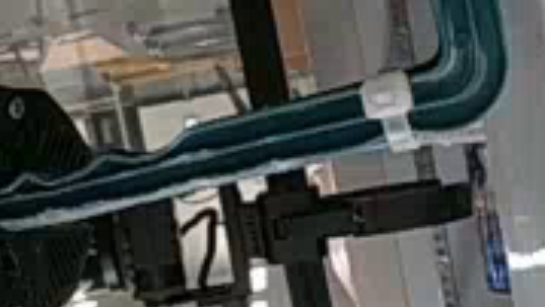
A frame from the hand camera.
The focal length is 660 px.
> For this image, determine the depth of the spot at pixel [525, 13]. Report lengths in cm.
I'd estimate 13.5 centimetres.
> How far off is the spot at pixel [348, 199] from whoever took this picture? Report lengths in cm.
48.6 centimetres.
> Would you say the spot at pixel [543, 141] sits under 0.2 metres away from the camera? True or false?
true
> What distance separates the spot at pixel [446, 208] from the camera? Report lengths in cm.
The spot at pixel [446, 208] sits about 46.9 centimetres away.
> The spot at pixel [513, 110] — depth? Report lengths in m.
It's 0.150 metres away.
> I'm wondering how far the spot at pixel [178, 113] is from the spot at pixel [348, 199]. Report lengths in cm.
Close to 32.1 centimetres.
